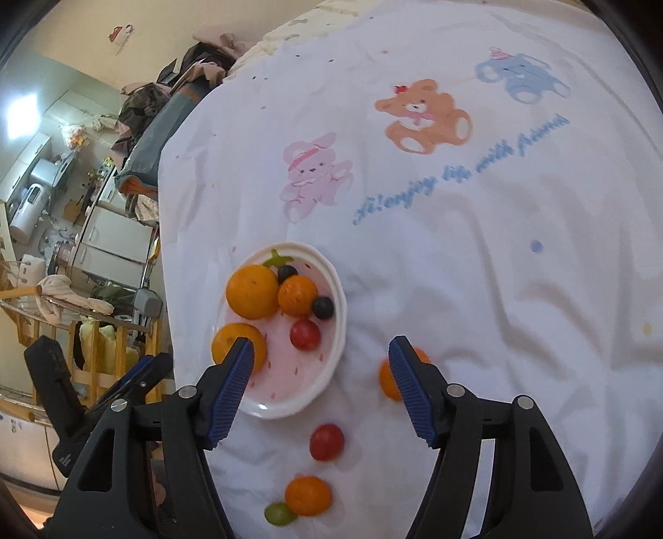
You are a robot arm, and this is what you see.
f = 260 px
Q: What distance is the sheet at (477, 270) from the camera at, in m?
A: It's roughly 0.177 m from the lens.
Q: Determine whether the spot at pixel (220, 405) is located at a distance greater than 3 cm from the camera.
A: Yes.
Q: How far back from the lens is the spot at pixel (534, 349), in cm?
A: Close to 13.2 cm.
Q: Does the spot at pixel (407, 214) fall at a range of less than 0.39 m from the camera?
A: Yes.
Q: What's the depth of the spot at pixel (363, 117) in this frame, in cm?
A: 29.5 cm.
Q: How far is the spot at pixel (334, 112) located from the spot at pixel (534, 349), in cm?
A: roughly 39.0 cm
